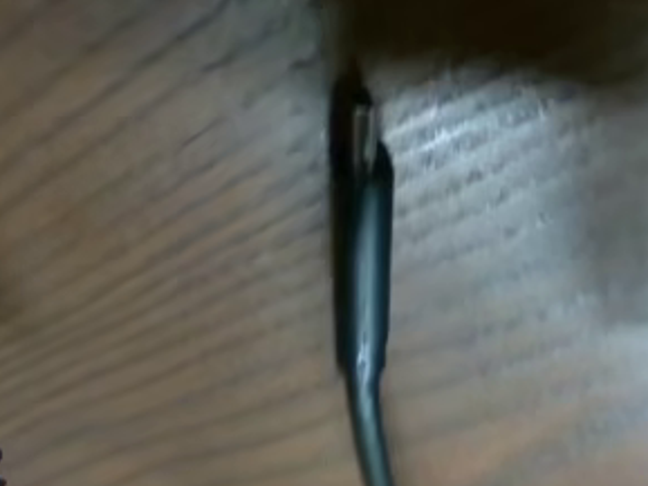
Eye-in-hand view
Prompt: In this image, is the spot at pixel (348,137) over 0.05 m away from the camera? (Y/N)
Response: Y

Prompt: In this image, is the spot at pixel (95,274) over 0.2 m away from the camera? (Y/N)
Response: N

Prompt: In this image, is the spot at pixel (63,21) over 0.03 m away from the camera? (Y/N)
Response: Y

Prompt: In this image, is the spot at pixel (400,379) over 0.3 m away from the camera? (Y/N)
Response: N

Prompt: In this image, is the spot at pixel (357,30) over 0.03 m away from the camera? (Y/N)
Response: Y

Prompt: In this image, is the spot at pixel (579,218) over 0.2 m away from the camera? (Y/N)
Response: N

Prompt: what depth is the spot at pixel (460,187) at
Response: 0.087 m

